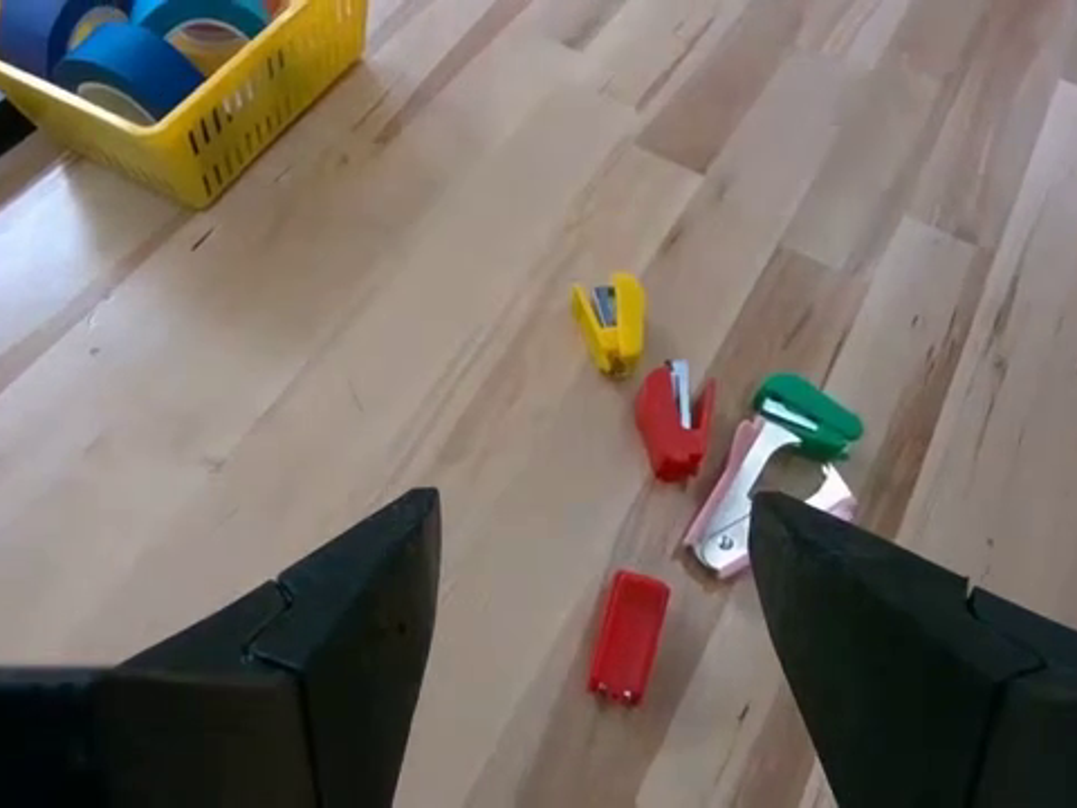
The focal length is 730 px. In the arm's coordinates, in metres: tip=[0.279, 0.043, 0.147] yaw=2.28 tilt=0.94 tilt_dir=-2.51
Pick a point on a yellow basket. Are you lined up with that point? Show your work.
Yellow basket: at (185, 155)
Spot straight below the gripper: (522, 720)
Error right in the image ~ -0.137 m
Error up in the image ~ 0.194 m
Image right, in the arm's axes = (cos(yaw), sin(yaw)) = (cos(2.28), sin(2.28)) = (-0.651, 0.759)
Image up, in the arm's axes = (-sin(yaw), cos(yaw)) = (-0.759, -0.651)
Move = error right * image right + error up * image up = -0.137 * (-0.651, 0.759) + 0.194 * (-0.759, -0.651) = (-0.058, -0.230) m
Target = tip + move = (0.279, 0.043) + (-0.058, -0.230) = (0.221, -0.187) m
Distance to move = sqrt((-0.058)**2 + (-0.230)**2) = 0.237 m
Lined up (within 0.02 m)? 0.237 >= 0.02, so no
